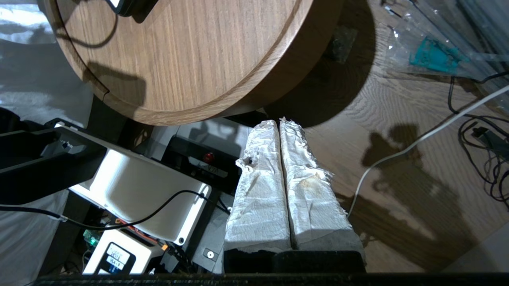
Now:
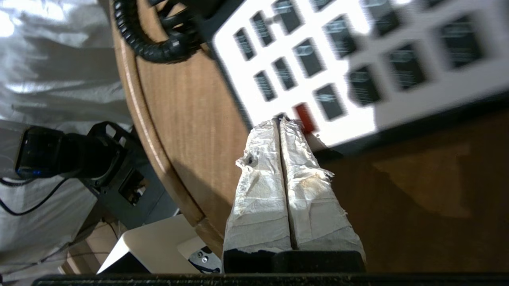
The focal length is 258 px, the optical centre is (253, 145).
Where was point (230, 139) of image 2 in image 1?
[107, 23]
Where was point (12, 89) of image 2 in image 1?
out of view
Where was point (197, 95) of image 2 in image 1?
[88, 7]
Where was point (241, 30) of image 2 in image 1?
out of view
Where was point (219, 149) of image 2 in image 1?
[104, 33]
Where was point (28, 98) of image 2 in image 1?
out of view
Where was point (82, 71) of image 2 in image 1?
[32, 74]
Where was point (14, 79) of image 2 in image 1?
out of view
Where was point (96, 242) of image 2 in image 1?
out of view
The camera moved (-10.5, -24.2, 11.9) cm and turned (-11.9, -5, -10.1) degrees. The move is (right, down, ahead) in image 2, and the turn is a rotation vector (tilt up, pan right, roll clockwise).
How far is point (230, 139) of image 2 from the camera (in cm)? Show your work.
Same point in image 1: (107, 23)
Lens distortion: small
Without the rotation = (107, 23) rotated by (11.9, 5, 10.1) degrees = (148, -69)
Shift in y = -69 − 139 = -208 px
Pixels from centre = -69 − 145 = -214 px
Depth = (focal length × move down − pixels from centre × move ahead) ÷ shift = (258 × (-24.2) − (-214) × 11.9) ÷ (-208) = (-6243.6 − (-2546.6)) ÷ (-208) = -3697 ÷ (-208) = 17.8 cm
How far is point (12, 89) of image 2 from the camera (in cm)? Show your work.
Same point in image 1: out of view, so can't triangulate
Estimated depth ≈ 43.1 cm
